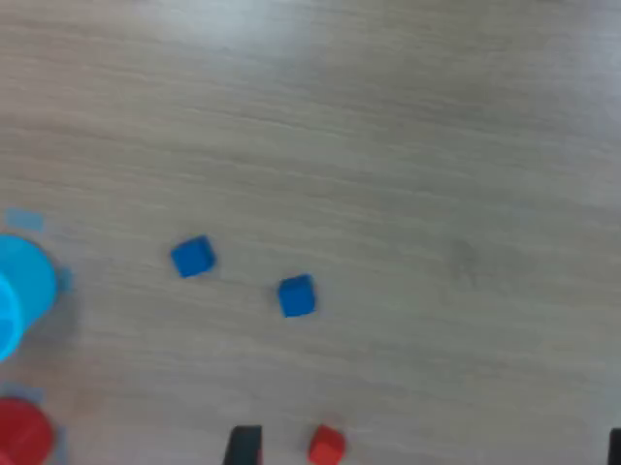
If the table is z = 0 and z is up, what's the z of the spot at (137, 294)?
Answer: 0.0 inches.
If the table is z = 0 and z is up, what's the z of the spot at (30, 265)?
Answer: 1.3 inches.
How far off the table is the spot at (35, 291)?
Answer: 1.8 inches.
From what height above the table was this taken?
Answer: 18.7 inches.
